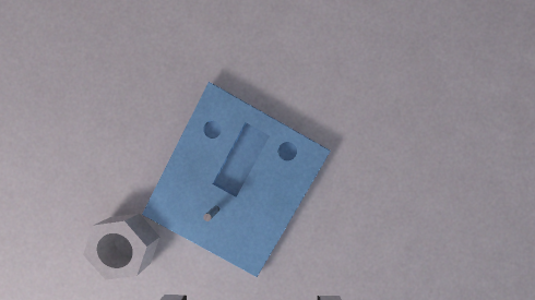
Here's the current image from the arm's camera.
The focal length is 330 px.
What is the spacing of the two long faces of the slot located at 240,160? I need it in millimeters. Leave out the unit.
18

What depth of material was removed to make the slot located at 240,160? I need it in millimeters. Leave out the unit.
7

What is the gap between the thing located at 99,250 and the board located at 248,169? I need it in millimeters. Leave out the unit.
5

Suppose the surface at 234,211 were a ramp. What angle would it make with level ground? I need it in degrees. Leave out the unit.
0

